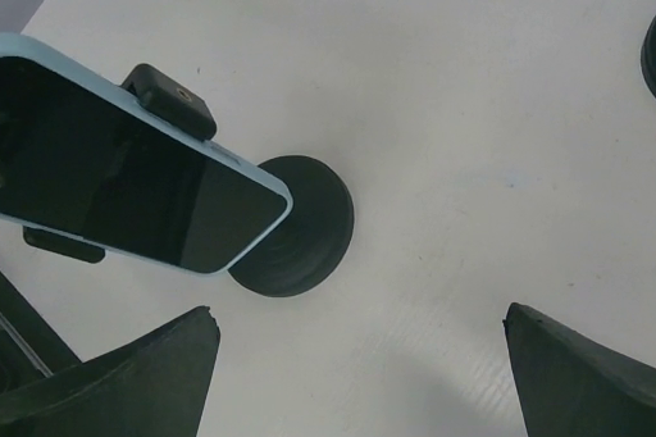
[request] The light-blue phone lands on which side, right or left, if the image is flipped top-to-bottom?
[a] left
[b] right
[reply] [a]
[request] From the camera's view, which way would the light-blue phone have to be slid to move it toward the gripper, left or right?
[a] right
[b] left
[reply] [a]
